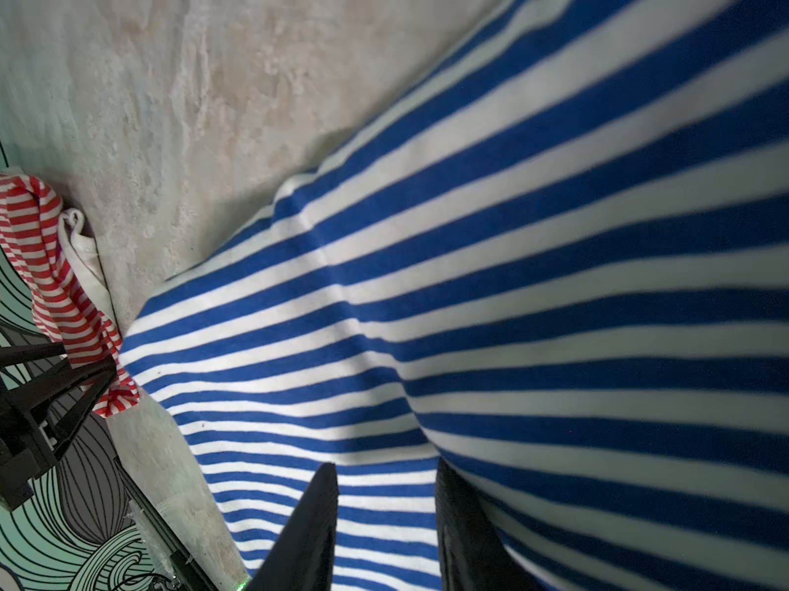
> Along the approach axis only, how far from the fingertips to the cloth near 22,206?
About 7.0 in, forward only.
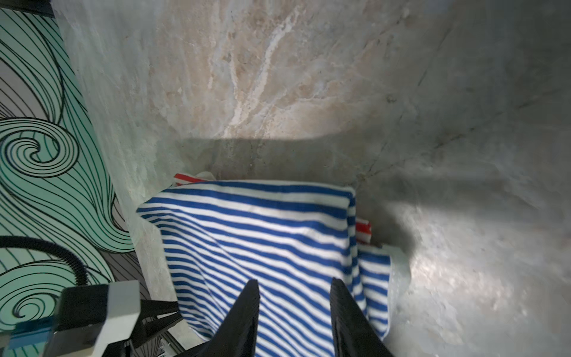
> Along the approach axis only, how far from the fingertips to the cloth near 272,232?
About 1.8 in, forward only.
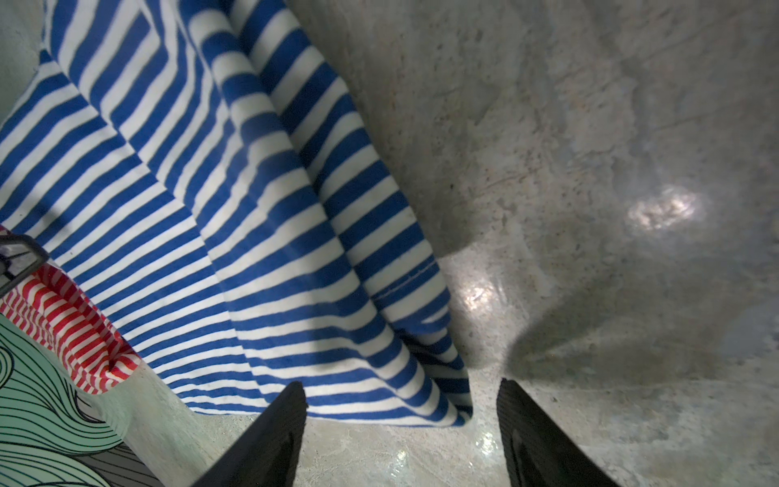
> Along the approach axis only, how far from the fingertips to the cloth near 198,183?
About 1.3 in, forward only.
